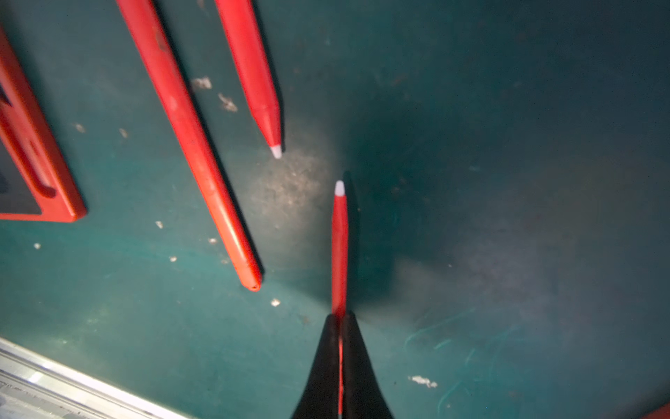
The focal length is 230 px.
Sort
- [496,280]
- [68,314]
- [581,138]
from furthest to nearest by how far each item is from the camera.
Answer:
[68,314]
[496,280]
[581,138]

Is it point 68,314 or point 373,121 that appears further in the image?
point 68,314

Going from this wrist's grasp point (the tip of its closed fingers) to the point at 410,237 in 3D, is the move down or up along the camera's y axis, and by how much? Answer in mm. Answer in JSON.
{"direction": "up", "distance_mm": 37}

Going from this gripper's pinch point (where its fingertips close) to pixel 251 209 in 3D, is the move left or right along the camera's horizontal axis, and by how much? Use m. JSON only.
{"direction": "left", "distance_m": 0.032}

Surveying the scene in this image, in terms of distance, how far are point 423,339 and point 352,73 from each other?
10.2 cm

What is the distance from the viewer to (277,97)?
7.1 centimetres

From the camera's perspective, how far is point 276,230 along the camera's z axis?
89 millimetres

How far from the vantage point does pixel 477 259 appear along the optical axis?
8.4 cm

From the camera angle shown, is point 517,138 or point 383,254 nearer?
point 517,138

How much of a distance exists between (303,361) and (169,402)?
107 millimetres

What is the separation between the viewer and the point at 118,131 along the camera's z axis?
8.2cm

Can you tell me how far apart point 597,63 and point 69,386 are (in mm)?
305

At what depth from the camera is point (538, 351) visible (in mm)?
97

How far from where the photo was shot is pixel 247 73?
0.07 m

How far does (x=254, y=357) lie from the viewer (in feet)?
0.40

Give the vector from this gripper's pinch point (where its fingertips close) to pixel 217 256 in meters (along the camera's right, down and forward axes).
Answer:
(-0.050, -0.027, 0.003)

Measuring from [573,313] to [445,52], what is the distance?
0.10 metres

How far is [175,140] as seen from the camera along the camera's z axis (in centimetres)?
8.0

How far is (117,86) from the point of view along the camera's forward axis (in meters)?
0.08

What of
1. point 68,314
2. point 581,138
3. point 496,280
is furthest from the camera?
point 68,314

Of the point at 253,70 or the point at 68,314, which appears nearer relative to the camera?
the point at 253,70

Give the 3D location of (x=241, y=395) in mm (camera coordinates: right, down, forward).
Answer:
(-55, 109, 137)

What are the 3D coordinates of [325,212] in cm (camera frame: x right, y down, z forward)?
(-0.4, 0.5, 8.4)

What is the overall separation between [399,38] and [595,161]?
65 mm

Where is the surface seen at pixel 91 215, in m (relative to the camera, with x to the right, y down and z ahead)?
(-0.102, 0.008, 0.098)

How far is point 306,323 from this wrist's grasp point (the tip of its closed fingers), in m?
0.02

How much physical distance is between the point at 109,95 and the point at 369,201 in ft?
0.30
